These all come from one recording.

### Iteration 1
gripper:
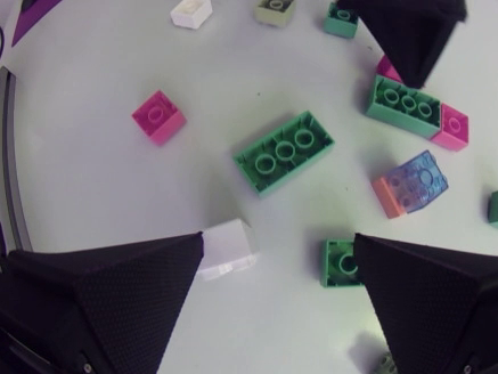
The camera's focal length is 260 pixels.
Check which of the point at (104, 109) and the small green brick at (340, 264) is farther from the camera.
The point at (104, 109)

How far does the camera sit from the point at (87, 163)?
20.8 cm


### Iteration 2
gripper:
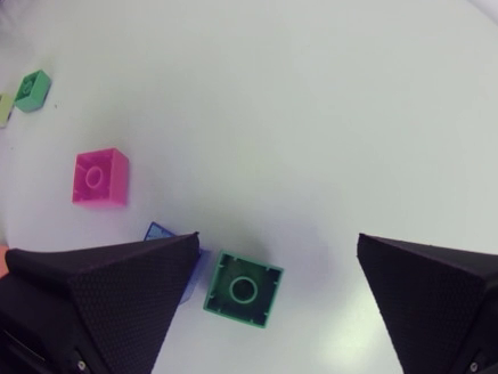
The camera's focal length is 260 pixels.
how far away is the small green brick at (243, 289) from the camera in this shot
12.1 cm

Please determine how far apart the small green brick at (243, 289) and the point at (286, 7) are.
22.0 cm

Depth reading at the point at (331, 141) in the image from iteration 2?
15.3 cm


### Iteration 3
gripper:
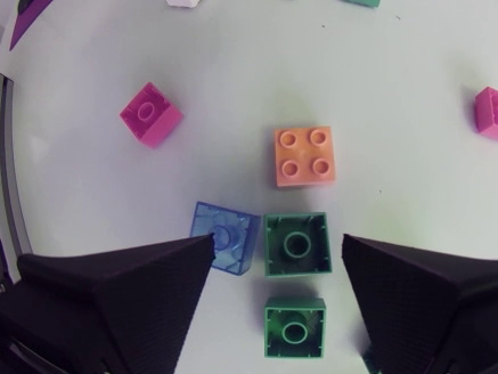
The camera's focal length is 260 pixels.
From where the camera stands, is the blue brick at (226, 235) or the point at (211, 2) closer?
The blue brick at (226, 235)

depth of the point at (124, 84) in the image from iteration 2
17.5 cm

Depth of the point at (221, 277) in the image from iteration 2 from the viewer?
12.1 cm


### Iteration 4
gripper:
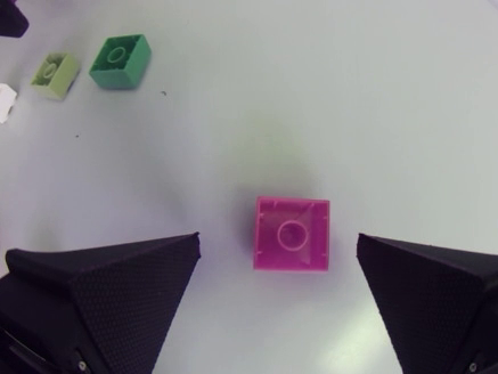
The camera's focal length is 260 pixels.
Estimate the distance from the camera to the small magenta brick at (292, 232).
11.0 cm

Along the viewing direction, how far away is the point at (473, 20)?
17.0 cm


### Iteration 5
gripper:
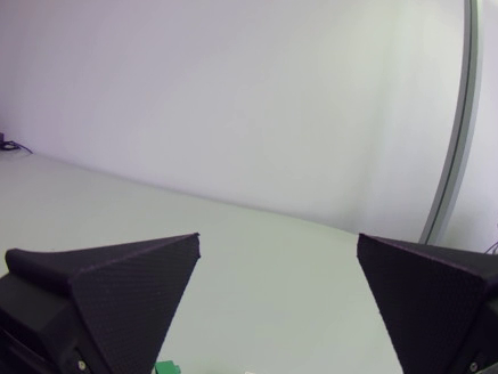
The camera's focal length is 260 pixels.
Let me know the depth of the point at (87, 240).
40.8 cm

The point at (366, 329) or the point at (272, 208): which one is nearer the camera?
The point at (366, 329)

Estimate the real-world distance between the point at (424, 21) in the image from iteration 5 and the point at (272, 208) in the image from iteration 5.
88.5 cm

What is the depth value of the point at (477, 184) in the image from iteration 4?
12.8 cm

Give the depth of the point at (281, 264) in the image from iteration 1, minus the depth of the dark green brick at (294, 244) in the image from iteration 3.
4.4 cm

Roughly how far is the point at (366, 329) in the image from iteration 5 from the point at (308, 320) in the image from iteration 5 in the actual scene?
9.3 cm

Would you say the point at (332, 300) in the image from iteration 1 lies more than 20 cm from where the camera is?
No

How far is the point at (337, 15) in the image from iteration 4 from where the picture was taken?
16.3 cm

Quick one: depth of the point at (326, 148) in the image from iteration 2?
15.2 cm

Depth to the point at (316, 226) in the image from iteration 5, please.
75.4 cm

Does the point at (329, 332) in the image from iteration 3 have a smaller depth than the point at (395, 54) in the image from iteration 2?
Yes

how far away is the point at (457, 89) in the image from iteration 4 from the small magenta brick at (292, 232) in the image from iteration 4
17.8 cm

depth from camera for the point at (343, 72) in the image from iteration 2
16.6 cm

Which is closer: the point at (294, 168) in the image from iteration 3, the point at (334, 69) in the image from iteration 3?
The point at (294, 168) in the image from iteration 3

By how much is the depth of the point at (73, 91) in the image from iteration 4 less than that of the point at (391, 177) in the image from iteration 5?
62.9 cm

